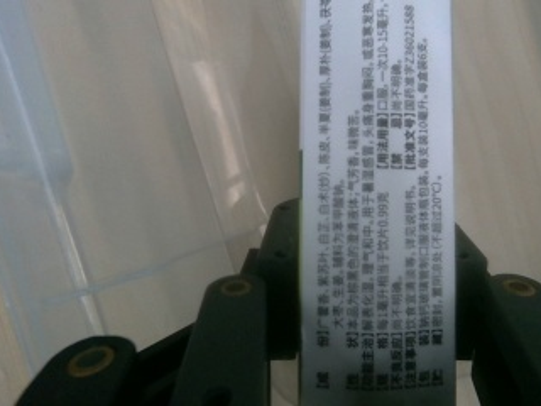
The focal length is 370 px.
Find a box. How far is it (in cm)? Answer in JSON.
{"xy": [376, 203], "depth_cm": 6.9}
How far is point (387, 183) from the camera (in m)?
0.07
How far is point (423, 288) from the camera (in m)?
0.07
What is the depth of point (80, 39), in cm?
16.3
